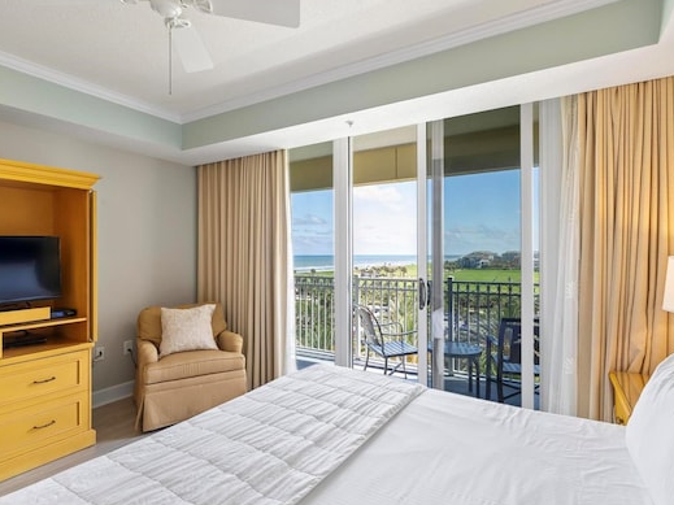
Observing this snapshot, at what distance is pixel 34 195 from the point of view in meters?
3.04

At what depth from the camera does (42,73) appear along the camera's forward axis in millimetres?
2696

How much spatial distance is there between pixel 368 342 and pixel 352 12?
8.08 feet

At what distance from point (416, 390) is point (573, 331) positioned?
1175 mm

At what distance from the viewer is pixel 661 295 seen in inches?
82.3

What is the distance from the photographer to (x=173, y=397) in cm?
303

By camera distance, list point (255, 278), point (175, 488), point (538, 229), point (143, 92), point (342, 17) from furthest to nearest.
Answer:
point (255, 278) → point (143, 92) → point (538, 229) → point (342, 17) → point (175, 488)

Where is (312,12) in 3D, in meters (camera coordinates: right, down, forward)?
(-0.13, -1.28, 2.04)

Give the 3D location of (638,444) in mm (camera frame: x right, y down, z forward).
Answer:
(912, 581, 1155)

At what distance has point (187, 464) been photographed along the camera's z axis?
1.24 meters

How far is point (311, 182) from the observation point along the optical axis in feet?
12.1

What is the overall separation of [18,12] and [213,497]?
2.57 m

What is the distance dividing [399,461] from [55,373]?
8.26ft

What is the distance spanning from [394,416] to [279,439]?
1.67 ft

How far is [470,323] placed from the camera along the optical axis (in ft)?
9.41

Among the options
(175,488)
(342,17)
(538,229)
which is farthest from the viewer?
(538,229)

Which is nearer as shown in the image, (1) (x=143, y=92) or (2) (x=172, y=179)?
(1) (x=143, y=92)

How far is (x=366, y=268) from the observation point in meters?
3.50

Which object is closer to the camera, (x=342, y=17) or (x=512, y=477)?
(x=512, y=477)

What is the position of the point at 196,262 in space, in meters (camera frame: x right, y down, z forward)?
(-1.55, 0.11, 4.34)

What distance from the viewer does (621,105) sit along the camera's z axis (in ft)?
7.24

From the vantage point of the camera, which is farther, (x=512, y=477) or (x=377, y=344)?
(x=377, y=344)

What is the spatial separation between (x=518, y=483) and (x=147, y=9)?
265cm
